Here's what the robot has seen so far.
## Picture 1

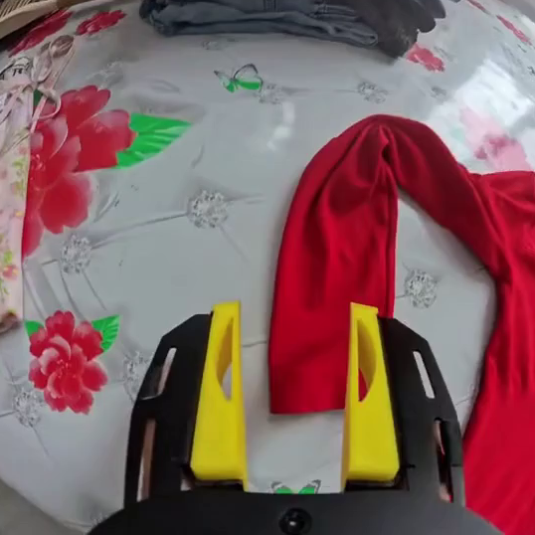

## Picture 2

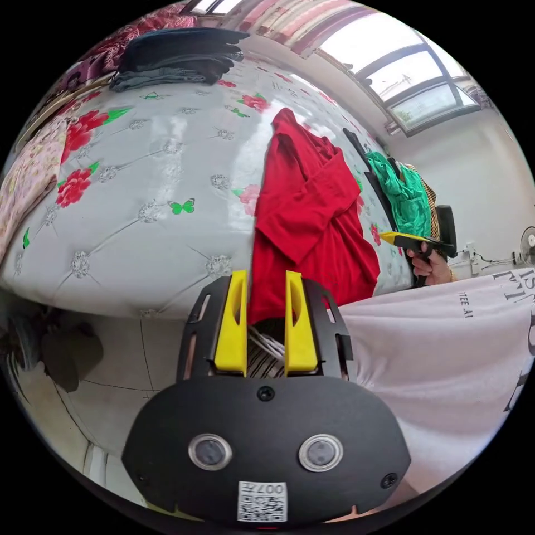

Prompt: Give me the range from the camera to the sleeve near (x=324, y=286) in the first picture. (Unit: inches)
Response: The depth is 8.2 inches.

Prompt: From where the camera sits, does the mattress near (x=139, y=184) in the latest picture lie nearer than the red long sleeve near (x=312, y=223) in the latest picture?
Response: yes

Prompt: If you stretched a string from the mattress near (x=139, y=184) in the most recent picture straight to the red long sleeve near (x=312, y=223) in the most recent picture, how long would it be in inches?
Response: approx 9.9 inches

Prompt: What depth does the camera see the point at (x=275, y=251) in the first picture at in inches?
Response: 9.0 inches or so.

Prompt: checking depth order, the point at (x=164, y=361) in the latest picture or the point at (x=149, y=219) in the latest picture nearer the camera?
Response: The nearer one is the point at (x=149, y=219) in the latest picture.

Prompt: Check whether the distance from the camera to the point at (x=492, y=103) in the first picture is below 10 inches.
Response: no

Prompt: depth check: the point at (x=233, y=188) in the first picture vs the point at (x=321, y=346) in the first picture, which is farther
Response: The point at (x=233, y=188) in the first picture lies farther out.

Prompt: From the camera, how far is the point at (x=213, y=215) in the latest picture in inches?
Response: About 7.1 inches.

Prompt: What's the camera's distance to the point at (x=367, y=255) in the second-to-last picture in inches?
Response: Its depth is about 8.5 inches.

